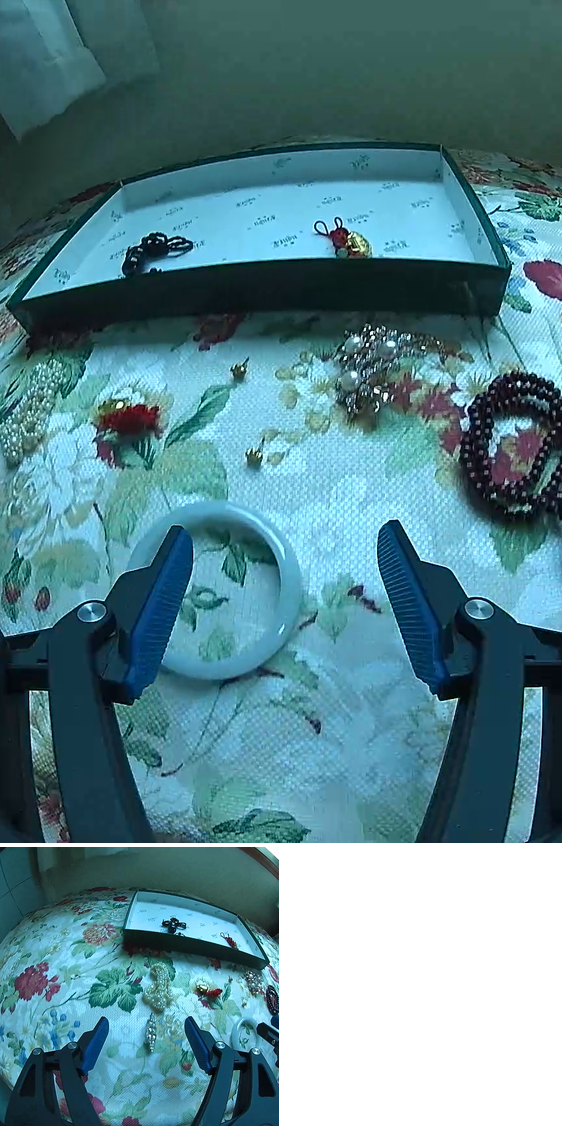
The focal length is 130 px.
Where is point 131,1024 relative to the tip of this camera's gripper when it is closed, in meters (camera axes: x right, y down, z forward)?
(-0.017, 0.011, 0.021)

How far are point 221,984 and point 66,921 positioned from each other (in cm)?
35.7

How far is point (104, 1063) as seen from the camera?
12.6cm

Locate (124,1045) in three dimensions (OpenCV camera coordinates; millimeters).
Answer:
(-18, 66, 139)

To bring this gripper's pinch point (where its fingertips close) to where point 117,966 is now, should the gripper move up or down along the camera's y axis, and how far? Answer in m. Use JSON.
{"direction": "up", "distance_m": 0.064}

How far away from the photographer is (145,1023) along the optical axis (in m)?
0.15

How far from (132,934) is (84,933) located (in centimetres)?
10.9

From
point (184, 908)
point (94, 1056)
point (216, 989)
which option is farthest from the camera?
point (184, 908)

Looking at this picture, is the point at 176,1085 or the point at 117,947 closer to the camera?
the point at 176,1085

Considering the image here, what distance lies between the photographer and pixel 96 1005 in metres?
0.16

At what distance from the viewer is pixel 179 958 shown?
0.690ft

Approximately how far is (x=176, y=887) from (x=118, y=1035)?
24.29 inches

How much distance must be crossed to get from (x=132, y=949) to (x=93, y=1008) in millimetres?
115

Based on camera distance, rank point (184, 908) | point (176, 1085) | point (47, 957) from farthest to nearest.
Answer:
1. point (184, 908)
2. point (47, 957)
3. point (176, 1085)

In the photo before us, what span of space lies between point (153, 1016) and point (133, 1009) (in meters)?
0.03

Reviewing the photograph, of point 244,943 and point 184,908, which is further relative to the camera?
point 184,908

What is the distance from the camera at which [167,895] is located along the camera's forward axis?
300mm

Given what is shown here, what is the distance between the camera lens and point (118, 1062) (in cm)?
12.8

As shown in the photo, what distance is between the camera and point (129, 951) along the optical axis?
21.1 centimetres

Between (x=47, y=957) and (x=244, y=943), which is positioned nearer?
(x=47, y=957)

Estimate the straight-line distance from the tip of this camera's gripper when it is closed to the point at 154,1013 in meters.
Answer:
0.03

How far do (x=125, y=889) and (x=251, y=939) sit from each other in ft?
1.57

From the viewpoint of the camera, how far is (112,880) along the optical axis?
43.0 centimetres

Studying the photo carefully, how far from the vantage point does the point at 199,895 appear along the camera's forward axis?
0.47 meters

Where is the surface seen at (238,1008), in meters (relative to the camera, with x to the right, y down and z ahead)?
(0.160, 0.037, 0.168)

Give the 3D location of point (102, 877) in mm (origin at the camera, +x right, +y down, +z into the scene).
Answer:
(-172, -477, 416)

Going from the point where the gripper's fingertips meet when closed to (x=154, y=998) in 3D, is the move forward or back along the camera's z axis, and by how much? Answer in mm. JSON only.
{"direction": "forward", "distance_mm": 30}
